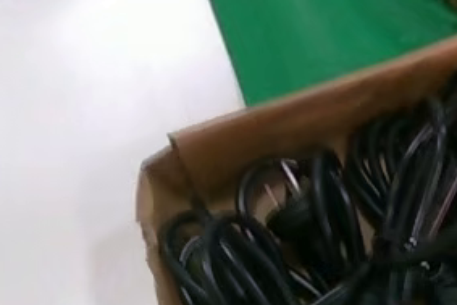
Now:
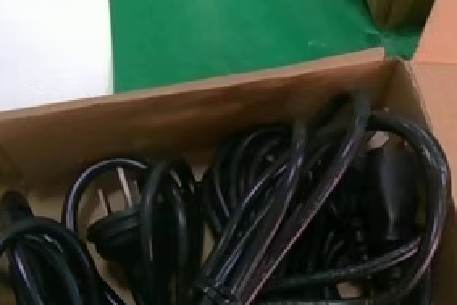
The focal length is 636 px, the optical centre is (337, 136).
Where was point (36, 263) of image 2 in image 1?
[236, 248]
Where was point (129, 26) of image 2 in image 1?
[246, 50]
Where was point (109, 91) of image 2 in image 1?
[241, 107]
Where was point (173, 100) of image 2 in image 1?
[316, 99]
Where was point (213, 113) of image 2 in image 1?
[347, 106]
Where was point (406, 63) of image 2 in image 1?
out of view
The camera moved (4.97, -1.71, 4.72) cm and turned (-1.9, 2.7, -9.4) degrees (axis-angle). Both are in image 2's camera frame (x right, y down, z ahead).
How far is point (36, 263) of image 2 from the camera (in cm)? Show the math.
In image 1: (236, 248)
Lens distortion: small
Corrected for the turn = (236, 248) rotated by (1.9, -2.7, 9.4) degrees = (190, 207)
Shift in x = 190 − 36 = 154 px
Pixels from centre = 190 − 337 = -147 px
Depth = (focal length × move right − pixels from centre × move ahead) / shift = (636 × 4.97 − (-147) × 4.72) / 154 = (3160.92 − (-693.84)) / 154 = 3854.76 / 154 = 25.0 cm
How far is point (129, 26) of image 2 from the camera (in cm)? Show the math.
In image 1: (246, 50)
Lens distortion: small
Corrected for the turn = (246, 50) rotated by (1.9, -2.7, 9.4) degrees = (232, 11)
Shift in x = 232 − 129 = 103 px
Pixels from centre = 232 − 337 = -105 px
Depth = (focal length × move right − pixels from centre × move ahead) / shift = (636 × 4.97 − (-105) × 4.72) / 103 = (3160.92 − (-495.6)) / 103 = 3656.52 / 103 = 35.5 cm
